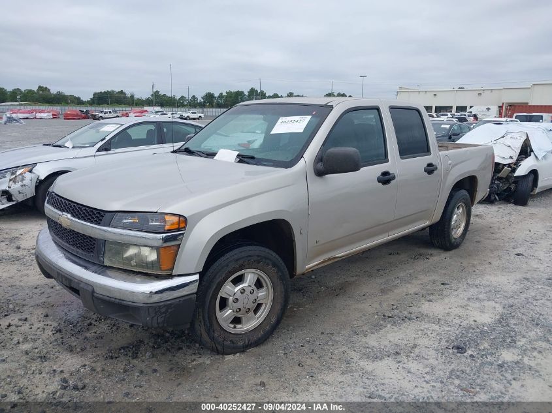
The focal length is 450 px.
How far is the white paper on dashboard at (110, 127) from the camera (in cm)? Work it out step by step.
Edge pixels: (99, 130), (120, 125)
Actual size ≈ 36.6 cm
Size in the image = √((120 - 99)² + (130 - 125)²) = 22 px
Distance = focal length · actual size / size in the image = 450 · 36.6 / 22 = 748.6 cm
